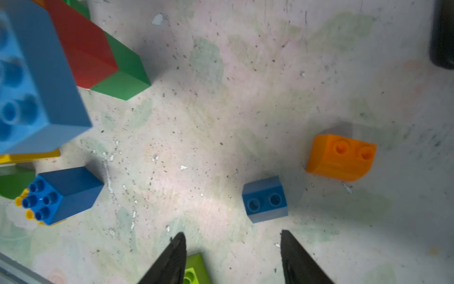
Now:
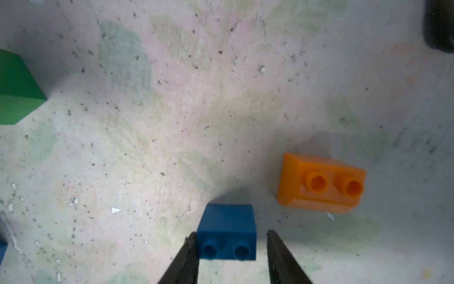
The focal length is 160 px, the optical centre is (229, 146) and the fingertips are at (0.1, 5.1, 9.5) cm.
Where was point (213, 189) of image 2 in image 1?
[257, 158]
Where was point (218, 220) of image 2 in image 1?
[259, 182]
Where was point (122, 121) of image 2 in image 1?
[198, 103]
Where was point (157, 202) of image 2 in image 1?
[214, 164]
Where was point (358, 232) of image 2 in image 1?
[371, 205]
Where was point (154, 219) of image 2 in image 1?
[210, 177]
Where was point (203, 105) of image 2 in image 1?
[256, 96]
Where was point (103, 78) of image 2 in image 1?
[190, 73]
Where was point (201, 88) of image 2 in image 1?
[257, 84]
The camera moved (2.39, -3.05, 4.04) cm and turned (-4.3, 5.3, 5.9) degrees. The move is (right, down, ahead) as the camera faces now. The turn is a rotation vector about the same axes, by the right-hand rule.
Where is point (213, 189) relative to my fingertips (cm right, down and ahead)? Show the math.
Match in image 1: (257, 158)
Lens distortion: small
Without the rotation = (257, 158) rotated by (4.3, -5.3, -5.9) degrees = (242, 144)
Parallax in y = 144 - 189 = -45 px
Pixels from centre = 144 - 146 = -2 px
Depth = (focal length × move down - pixels from centre × move ahead) / parallax = (160 × (-3.05) - (-2) × 4.04) / (-45) = (-488 - (-8.08)) / (-45) = -479.92 / (-45) = 10.7 cm
Right of the camera ≈ -1.0 cm
Down from the camera ≈ 2.6 cm
From the fingertips = (right, down, depth) - fingertips = (-1.0, 2.6, 10.7) - (0.1, 5.1, 9.5) = (-1.1, -2.5, 1.2) cm
Between the fingers? no
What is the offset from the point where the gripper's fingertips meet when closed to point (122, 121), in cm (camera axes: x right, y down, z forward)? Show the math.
Match in image 1: (198, 103)
Lens distortion: small
Without the rotation = (198, 103) rotated by (4.3, -5.3, -5.9) degrees = (176, 93)
Parallax in x = 176 - 122 = 54 px
Pixels from centre = 176 - 229 = -53 px
Depth = (focal length × move right - pixels from centre × move ahead) / parallax = (160 × 2.39 - (-53) × 4.04) / 54 = (382.4 - (-214.12)) / 54 = 596.52 / 54 = 11.0 cm
Right of the camera = (x - centre x) × depth / focal length = (122 - 229) × 11.0 / 160 = -7.4 cm
Down from the camera = (y - centre y) × depth / focal length = (121 - 146) × 11.0 / 160 = -1.7 cm
From the fingertips = (right, down, depth) - fingertips = (-7.4, -1.7, 11.0) - (0.1, 5.1, 9.5) = (-7.5, -6.8, 1.5) cm
Between the fingers? no
